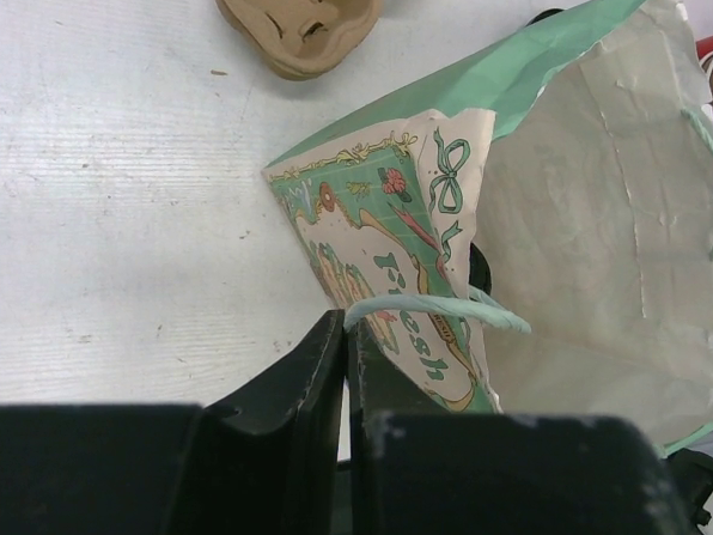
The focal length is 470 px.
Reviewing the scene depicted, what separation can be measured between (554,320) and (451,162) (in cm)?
22.6

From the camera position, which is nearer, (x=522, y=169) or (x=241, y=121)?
(x=522, y=169)

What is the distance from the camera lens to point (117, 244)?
36.0 centimetres

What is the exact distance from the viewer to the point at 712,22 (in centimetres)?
56.9

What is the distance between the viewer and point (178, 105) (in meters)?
0.37

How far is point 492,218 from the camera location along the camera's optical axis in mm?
364

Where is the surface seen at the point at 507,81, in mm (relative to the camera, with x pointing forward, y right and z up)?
(173, 56, 69)

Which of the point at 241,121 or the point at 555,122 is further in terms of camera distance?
the point at 241,121

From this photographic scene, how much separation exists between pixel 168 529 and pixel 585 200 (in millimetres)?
297

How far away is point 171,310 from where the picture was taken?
1.239ft

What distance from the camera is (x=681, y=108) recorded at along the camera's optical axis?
0.673ft

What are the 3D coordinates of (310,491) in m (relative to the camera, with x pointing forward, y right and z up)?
(0.064, -0.006, -0.031)

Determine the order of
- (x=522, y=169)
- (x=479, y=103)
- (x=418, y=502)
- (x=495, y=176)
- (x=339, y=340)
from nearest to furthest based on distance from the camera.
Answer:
(x=418, y=502)
(x=339, y=340)
(x=479, y=103)
(x=522, y=169)
(x=495, y=176)

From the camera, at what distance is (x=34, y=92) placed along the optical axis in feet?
1.09

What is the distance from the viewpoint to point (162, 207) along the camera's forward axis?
36.8cm

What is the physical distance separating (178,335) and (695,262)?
35.3 cm

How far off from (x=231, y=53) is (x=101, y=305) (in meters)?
0.22

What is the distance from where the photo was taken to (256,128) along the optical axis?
0.39 m

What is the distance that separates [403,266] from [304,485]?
0.550 ft

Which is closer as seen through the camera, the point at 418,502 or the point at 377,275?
the point at 418,502

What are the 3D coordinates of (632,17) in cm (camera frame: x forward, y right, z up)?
(19.8, 11.8, 10.7)

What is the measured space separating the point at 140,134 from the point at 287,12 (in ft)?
0.48

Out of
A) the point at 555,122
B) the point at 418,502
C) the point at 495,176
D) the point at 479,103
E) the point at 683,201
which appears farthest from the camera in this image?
the point at 495,176
